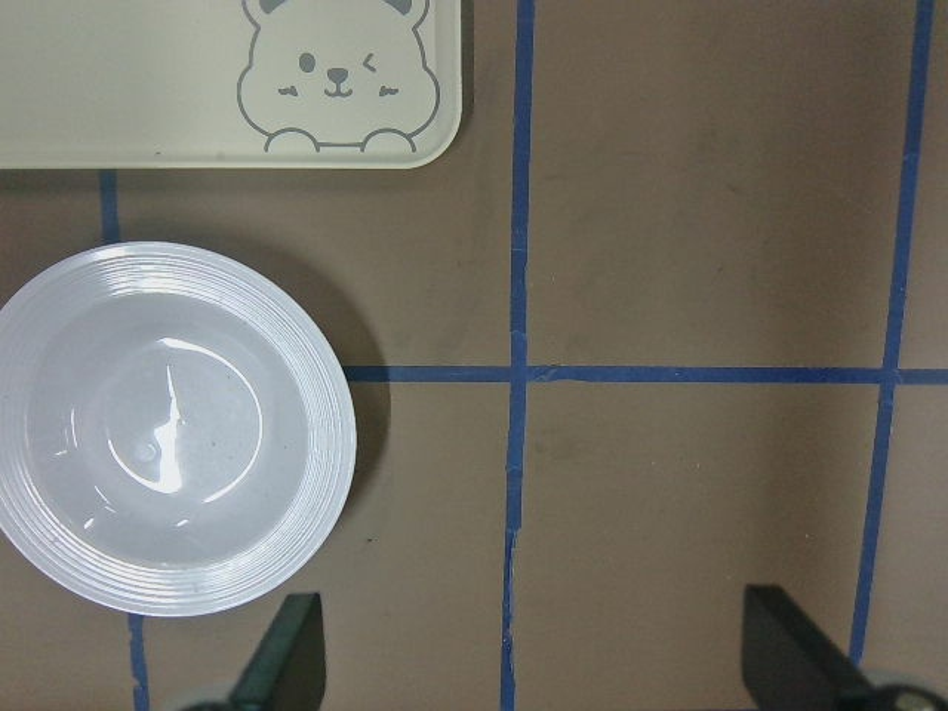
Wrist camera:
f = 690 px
the plate at pixel [163, 428] left/right from fingers: Left: 0.20 m
the plate at pixel [163, 428] forward separation from the fingertips along the tool axis: 0.26 m
